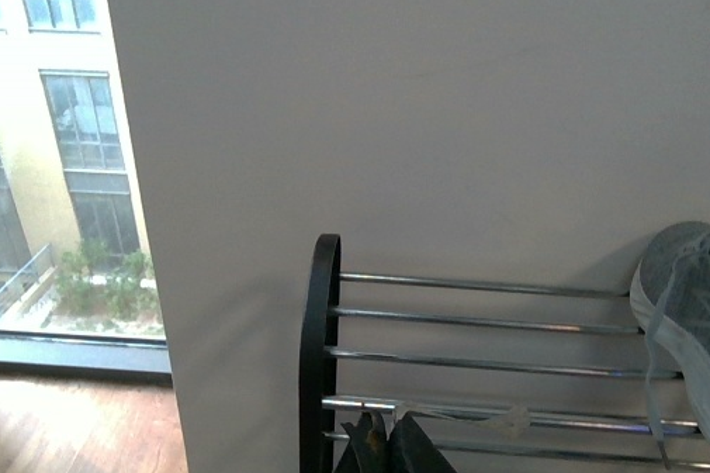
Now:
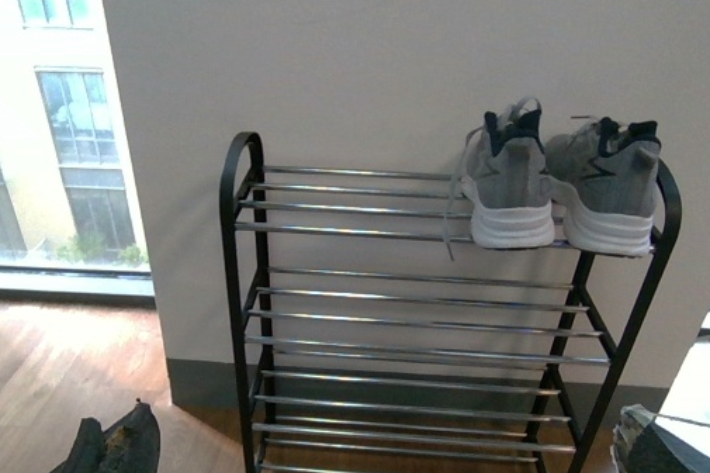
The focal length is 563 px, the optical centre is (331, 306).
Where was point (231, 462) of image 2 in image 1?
out of view
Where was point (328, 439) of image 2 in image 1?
hidden
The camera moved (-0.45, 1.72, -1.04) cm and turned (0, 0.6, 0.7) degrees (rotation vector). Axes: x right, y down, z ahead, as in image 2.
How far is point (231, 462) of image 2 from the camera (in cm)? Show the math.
Same point in image 1: out of view, so can't triangulate
Depth by eye ≈ 94.5 cm
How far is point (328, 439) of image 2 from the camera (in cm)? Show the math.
Same point in image 1: hidden, so can't triangulate
Depth by eye ≈ 96.6 cm
